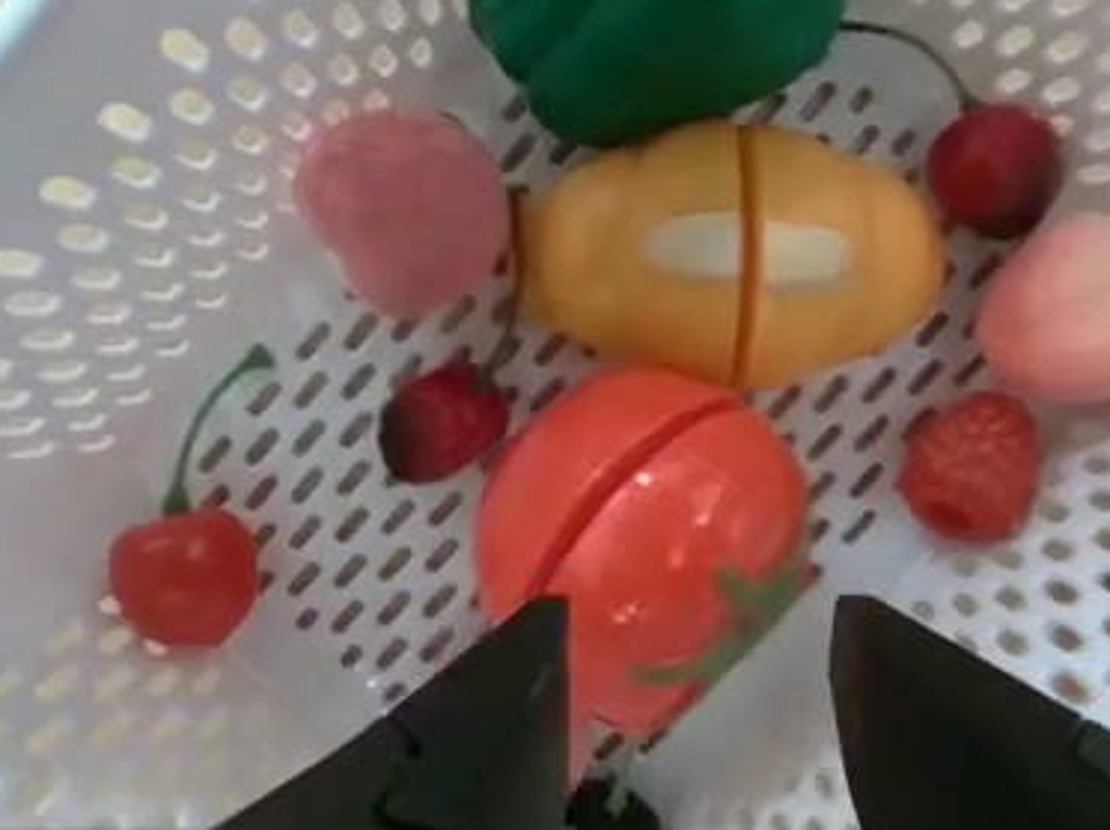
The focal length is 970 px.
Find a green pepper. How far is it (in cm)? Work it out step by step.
Position in the image: (656, 28)
Endpoints: (483, 41), (828, 41)
Apparent size = 828 - 483 = 345 px
Real size: about 5.3 cm
Distance from the camera = focal length * real size / apparent size = 970 * 5.3 / 345 = 14.9 cm
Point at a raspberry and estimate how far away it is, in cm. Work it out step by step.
Position in the image: (974, 465)
Endpoints: (959, 539), (983, 392)
Apparent size = sqrt((983 - 959)^2 + (539 - 392)^2) = 149 px
Real size: about 2.7 cm
Distance from the camera = focal length * real size / apparent size = 970 * 2.7 / 149 = 17.6 cm
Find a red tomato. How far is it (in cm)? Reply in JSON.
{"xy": [641, 516], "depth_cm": 13.6}
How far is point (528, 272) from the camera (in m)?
0.164
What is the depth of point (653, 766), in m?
0.190
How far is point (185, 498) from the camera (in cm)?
18.0
